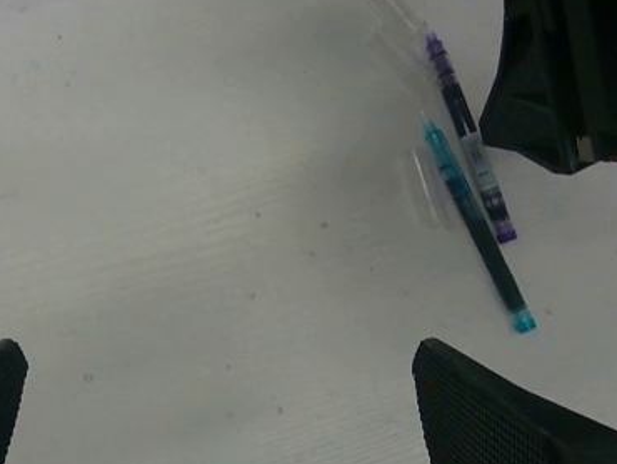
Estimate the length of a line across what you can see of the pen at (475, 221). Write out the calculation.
True size ≈ 11.7 cm
Edge pixels: (427, 122), (528, 331)
Apparent size = √((528 − 427)² + (331 − 122)²) = 232 px
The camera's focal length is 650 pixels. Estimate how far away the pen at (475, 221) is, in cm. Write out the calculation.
Distance from the camera = focal length × true size / apparent size = 650 × 11.7 / 232 = 32.8 cm
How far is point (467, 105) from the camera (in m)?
0.34
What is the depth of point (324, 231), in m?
0.32
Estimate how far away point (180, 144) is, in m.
0.32
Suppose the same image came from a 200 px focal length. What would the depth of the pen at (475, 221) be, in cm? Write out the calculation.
Distance from the camera = focal length × true size / apparent size = 200 × 11.7 / 232 = 10.1 cm
